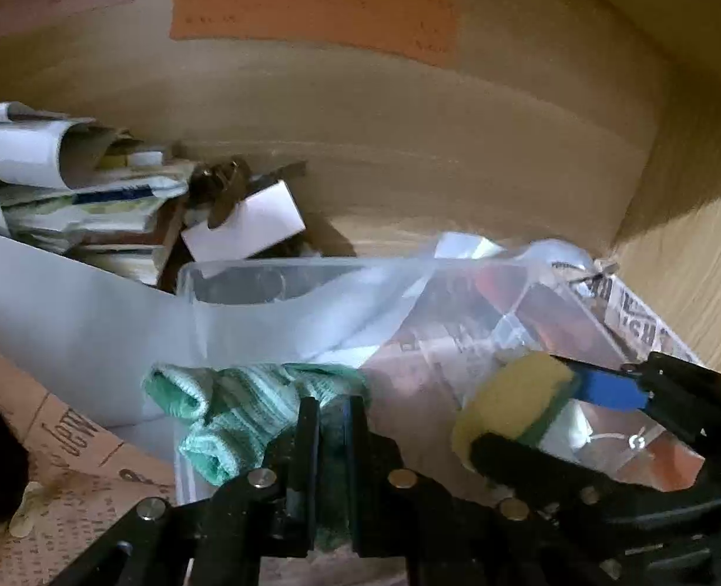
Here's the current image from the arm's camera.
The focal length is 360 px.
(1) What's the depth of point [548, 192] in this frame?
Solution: Approx. 13.4 in.
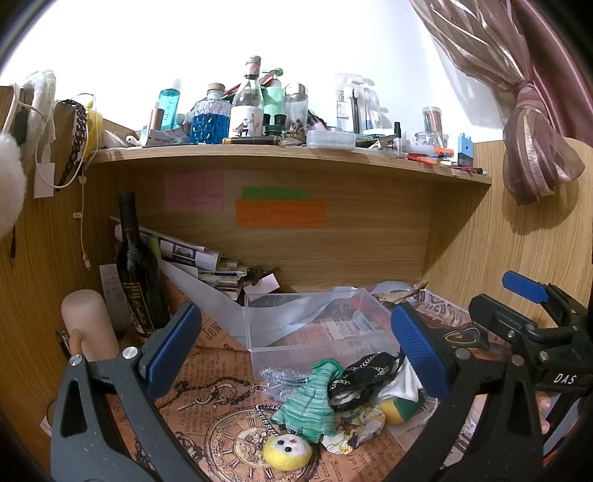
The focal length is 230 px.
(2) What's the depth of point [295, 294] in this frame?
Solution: Approx. 17.4 in.
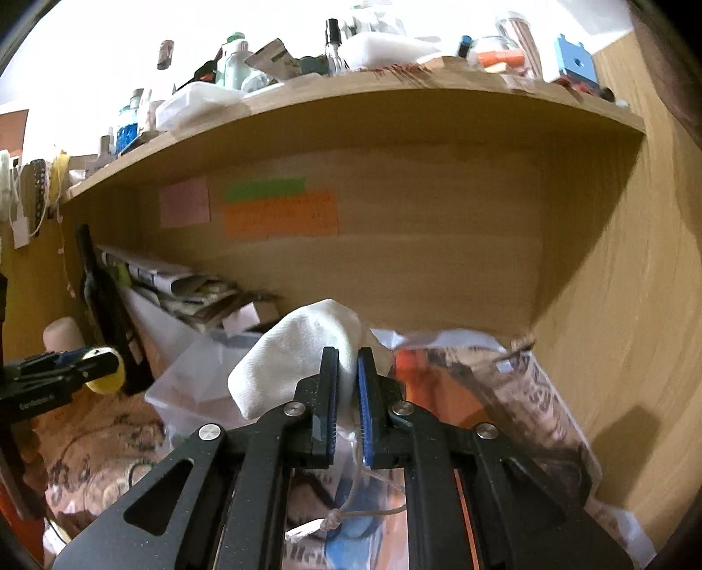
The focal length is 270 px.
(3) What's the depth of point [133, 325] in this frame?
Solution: Approx. 13.3 in.
